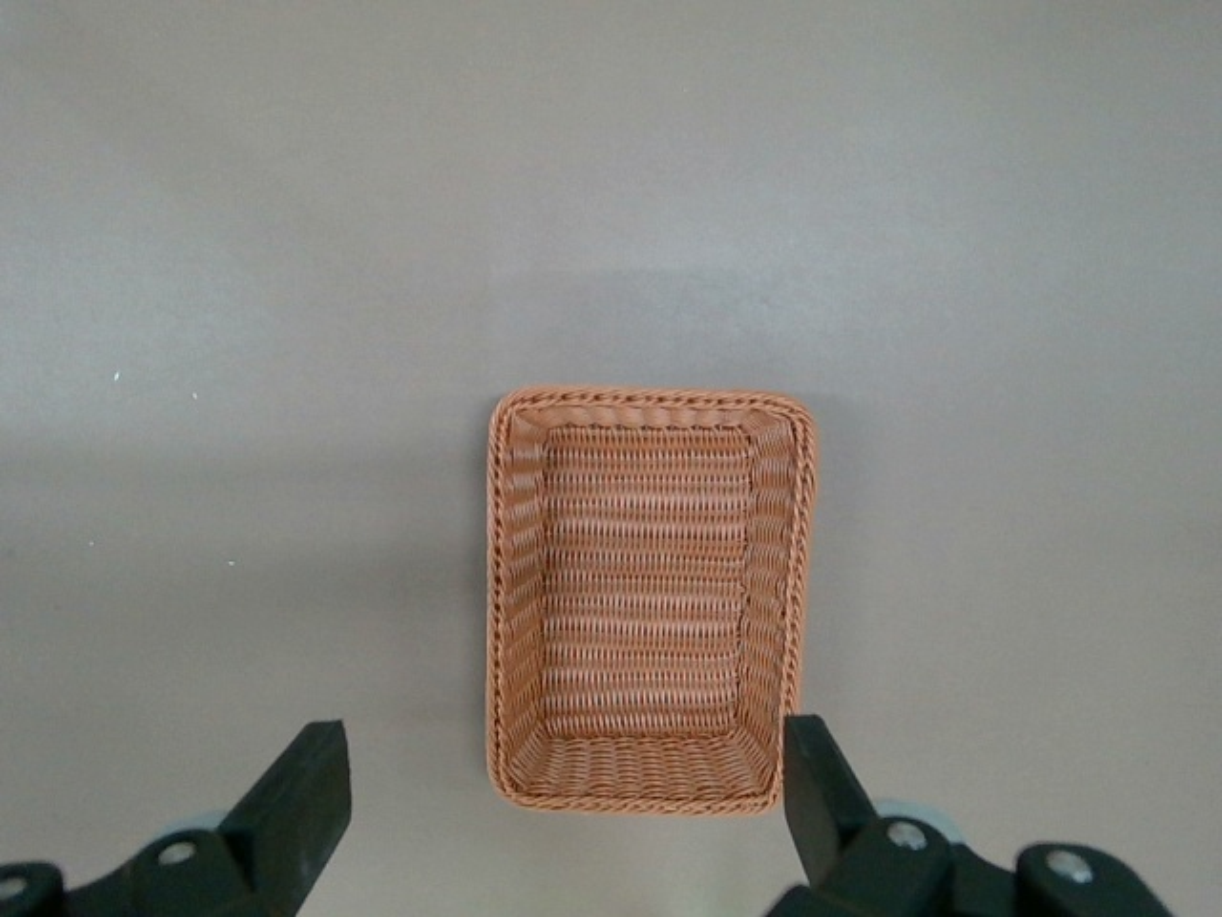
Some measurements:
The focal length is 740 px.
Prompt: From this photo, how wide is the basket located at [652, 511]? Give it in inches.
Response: ~9.4 in

